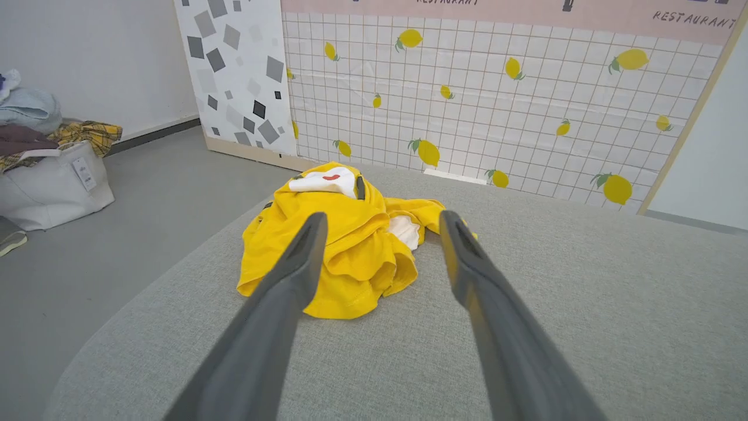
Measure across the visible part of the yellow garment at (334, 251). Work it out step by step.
Physical size ≈ 12.7 cm
Opposite edges: (315, 316), (351, 197)
Size in the image = √((351 − 315)² + (316 − 197)²) = 124 px
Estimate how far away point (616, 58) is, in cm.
69.5
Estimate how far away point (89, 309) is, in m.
0.667
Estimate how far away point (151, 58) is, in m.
1.383
